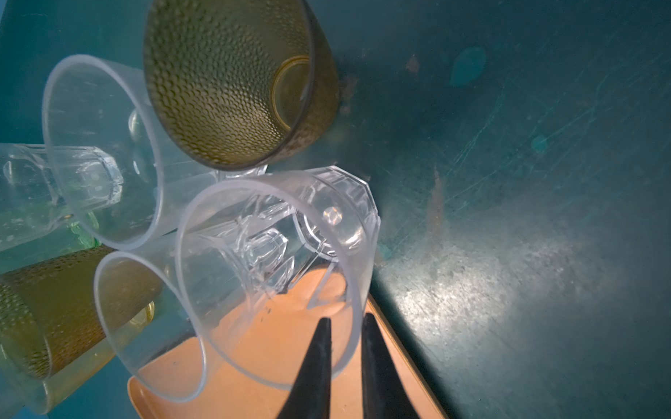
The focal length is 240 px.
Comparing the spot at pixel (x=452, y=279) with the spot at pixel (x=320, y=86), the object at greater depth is the spot at pixel (x=452, y=279).
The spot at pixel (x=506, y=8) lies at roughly 112 millimetres from the camera.
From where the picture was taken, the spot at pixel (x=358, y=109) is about 152 millimetres away.
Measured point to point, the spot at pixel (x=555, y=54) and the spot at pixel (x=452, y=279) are 126 millimetres apart.
